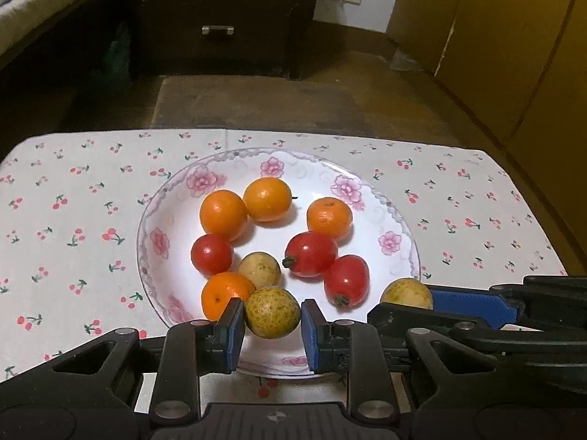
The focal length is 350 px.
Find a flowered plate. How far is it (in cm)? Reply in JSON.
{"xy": [400, 236], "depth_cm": 23.6}
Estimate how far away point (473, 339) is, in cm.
9.1
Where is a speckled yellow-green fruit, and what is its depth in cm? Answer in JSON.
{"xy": [271, 312], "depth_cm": 14.5}
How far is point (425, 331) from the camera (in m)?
0.094
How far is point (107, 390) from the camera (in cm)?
6.2
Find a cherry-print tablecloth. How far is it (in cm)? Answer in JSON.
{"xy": [46, 241], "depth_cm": 22.2}
